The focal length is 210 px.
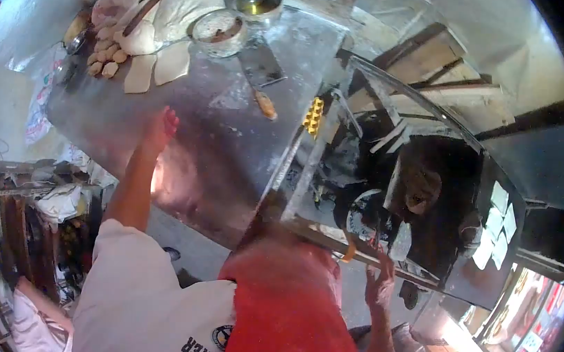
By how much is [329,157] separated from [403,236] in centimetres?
60.2

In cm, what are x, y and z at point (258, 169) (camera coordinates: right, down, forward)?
(-6.2, -1.7, 55.9)

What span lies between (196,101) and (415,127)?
33.40 inches

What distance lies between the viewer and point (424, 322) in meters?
1.26

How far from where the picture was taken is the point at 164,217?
3.727 ft

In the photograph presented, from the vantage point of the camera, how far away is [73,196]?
0.81 m

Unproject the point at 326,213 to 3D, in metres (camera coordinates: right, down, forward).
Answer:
(0.260, 0.215, 1.213)

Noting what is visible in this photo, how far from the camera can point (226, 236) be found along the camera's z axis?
561mm

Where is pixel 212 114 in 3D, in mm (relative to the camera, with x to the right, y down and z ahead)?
(-193, -176, 563)

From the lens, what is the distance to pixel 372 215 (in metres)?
1.16

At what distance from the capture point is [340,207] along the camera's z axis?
1.20 meters

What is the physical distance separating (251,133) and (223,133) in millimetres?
76

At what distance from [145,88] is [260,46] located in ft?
1.32

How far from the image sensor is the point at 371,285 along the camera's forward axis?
446 mm

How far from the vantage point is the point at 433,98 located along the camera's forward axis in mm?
576

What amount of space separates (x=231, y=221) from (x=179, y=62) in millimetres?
537

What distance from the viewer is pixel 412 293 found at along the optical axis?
3.706ft
